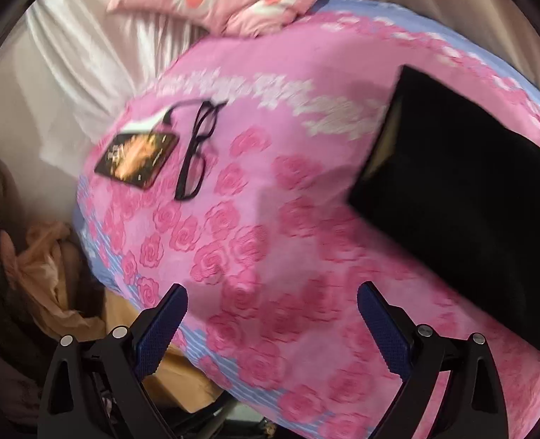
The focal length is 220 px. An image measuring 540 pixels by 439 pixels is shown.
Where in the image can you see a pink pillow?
(236, 5)

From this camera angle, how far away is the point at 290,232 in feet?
0.516

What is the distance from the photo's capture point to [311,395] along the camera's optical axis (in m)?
0.114

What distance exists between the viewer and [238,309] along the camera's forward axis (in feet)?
0.479

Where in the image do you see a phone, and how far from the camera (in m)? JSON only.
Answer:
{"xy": [137, 157], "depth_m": 0.236}

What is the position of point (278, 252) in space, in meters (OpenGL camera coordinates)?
(0.006, -0.024, -0.154)

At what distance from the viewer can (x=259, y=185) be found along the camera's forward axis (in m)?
0.178

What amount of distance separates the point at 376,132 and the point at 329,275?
0.432 ft

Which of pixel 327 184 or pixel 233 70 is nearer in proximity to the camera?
pixel 327 184

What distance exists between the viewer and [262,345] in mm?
133

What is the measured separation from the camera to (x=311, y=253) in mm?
148

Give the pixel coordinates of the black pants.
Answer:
(466, 199)

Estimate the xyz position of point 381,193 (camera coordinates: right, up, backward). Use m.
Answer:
(0.077, 0.018, -0.137)

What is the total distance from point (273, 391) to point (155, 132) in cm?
31.0

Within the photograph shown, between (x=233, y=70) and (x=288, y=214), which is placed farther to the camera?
(x=233, y=70)

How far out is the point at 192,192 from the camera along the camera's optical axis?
0.631ft

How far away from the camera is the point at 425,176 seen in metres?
0.130

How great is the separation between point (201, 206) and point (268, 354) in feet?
0.435

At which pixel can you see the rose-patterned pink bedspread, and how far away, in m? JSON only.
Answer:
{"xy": [265, 207], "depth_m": 0.169}

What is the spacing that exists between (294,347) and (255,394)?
52mm

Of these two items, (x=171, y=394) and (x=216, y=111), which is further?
(x=171, y=394)
